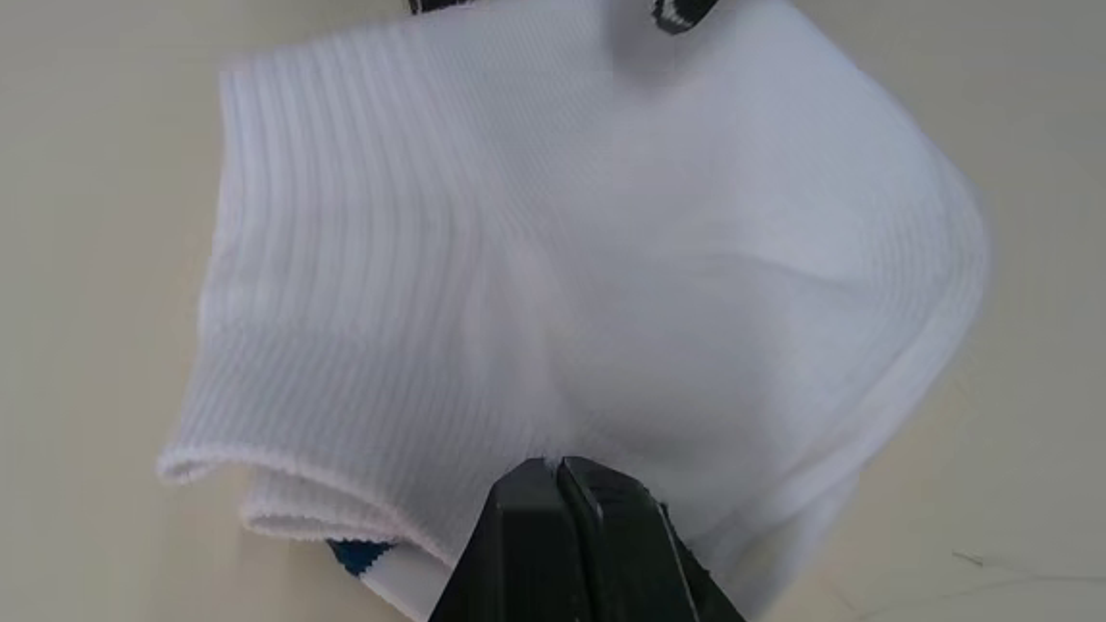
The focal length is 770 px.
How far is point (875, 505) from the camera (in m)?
0.099
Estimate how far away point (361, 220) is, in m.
0.107
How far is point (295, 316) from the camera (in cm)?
9.9
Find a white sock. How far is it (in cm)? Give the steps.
Pixel: (530, 226)
Edges: (216, 240), (946, 359)
Apparent span = √((946 − 216)² + (359 − 240)²) = 740 px
Actual span ≈ 10.1 cm
Distance = focal length × actual span / apparent span = 770 × 10.1 / 740 = 10.5 cm
